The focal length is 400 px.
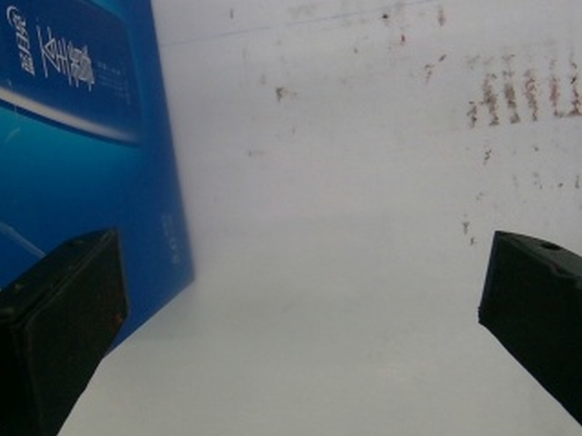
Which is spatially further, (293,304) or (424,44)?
(293,304)

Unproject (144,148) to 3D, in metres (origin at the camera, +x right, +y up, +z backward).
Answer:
(-0.083, 0.039, -0.217)

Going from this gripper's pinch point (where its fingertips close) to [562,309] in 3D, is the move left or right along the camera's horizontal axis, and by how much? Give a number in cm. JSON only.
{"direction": "right", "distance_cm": 4.5}

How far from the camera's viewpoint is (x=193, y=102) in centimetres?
25.8

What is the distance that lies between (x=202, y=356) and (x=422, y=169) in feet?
0.657

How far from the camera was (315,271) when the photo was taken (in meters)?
0.269

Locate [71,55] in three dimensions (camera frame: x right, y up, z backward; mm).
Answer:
(-91, 68, -157)

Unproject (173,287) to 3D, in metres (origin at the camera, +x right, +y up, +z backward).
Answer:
(-0.072, -0.043, -0.238)

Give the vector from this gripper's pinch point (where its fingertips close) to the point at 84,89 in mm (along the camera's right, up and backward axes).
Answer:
(-90, 63, -50)

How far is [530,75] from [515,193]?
0.227 feet

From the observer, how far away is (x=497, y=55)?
0.786ft

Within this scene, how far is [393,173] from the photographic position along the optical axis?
25.5 cm

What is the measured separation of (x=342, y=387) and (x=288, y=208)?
13.3 cm

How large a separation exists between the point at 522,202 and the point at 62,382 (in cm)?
26.1

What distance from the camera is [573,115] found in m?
0.241

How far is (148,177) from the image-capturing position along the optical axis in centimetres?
21.9

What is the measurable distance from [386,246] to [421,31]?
0.434ft

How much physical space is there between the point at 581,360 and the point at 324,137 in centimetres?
20.3

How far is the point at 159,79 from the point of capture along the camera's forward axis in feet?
0.818

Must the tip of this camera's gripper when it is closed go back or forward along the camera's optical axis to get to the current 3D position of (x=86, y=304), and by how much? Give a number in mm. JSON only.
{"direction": "back", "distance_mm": 37}

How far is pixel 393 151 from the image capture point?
25.2 centimetres

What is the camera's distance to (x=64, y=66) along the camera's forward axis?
0.496ft

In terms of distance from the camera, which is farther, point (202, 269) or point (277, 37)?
point (202, 269)

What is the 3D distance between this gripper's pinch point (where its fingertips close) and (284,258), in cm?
15.7

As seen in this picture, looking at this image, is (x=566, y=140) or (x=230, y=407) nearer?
(x=566, y=140)
